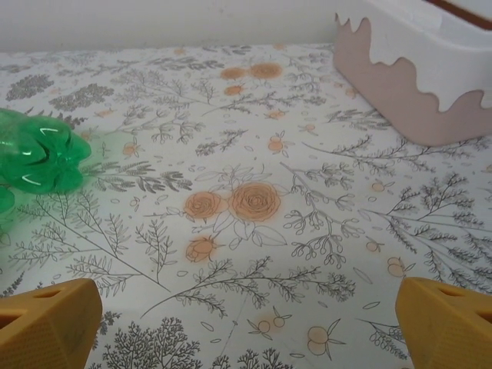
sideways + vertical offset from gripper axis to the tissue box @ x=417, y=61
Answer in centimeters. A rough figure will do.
13 centimeters to the right, then 6 centimeters up

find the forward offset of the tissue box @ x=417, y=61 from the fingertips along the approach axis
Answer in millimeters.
About 172 millimeters

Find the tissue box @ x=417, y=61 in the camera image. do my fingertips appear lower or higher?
Lower

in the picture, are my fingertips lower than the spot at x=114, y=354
No

